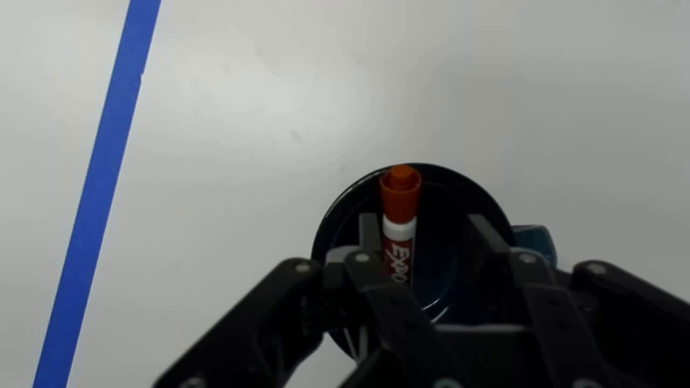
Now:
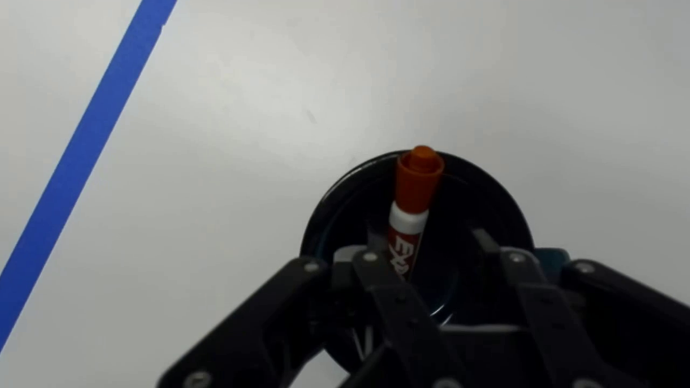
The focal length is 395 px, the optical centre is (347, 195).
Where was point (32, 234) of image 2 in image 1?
[65, 291]
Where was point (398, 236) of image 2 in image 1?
[393, 243]
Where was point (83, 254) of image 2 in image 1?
[115, 301]
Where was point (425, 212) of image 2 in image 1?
[413, 220]
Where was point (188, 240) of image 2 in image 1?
[207, 270]
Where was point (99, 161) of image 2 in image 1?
[111, 214]
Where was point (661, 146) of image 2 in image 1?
[625, 104]
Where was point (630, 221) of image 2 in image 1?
[606, 179]
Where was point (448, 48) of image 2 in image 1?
[412, 47]
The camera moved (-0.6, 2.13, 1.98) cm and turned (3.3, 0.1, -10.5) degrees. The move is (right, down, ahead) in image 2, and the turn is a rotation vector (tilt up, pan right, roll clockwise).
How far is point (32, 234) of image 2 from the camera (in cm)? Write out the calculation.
Match in image 1: (65, 291)
Lens distortion: small
Corrected for the turn = (65, 291) rotated by (-3.3, -0.1, 10.5) degrees = (46, 261)
Disparity in y = 261 - 234 = 27 px
Pixels from centre = 261 - 195 = 66 px
Depth = (focal length * move down - pixels from centre * move ahead) / disparity = (395 * 2.13 - 66 * 1.98) / 27 = (841.35 - 130.68) / 27 = 710.67 / 27 = 26.3 cm
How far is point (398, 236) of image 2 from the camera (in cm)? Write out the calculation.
Match in image 1: (393, 243)
Lens distortion: small
Corrected for the turn = (393, 243) rotated by (-3.3, -0.1, 10.5) degrees = (381, 274)
Disparity in y = 274 - 236 = 38 px
Pixels from centre = 274 - 195 = 79 px
Depth = (focal length * move down - pixels from centre * move ahead) / disparity = (395 * 2.13 - 79 * 1.98) / 38 = (841.35 - 156.42) / 38 = 684.93 / 38 = 18.0 cm
